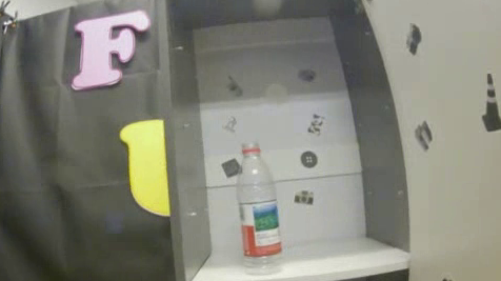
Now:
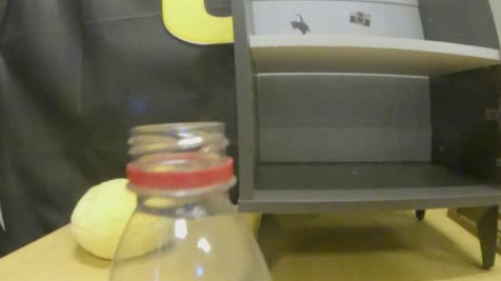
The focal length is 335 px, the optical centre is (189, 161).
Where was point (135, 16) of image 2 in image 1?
[105, 183]
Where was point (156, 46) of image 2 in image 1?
[126, 215]
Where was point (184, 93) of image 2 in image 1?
[153, 258]
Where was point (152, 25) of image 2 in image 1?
[121, 194]
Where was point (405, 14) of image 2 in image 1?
[348, 185]
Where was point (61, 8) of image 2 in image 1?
[39, 167]
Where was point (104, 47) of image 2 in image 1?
[81, 211]
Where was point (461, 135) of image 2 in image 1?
out of view
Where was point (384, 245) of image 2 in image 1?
out of view
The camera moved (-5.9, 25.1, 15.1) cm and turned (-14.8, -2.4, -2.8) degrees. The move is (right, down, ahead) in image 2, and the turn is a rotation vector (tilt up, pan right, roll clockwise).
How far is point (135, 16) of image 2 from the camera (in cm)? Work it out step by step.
Same point in image 1: (105, 183)
Lens distortion: too large to triangulate
Estimated depth: about 82.0 cm
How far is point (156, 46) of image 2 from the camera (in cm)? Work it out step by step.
Same point in image 1: (126, 215)
Lens distortion: too large to triangulate
Estimated depth: about 81.7 cm
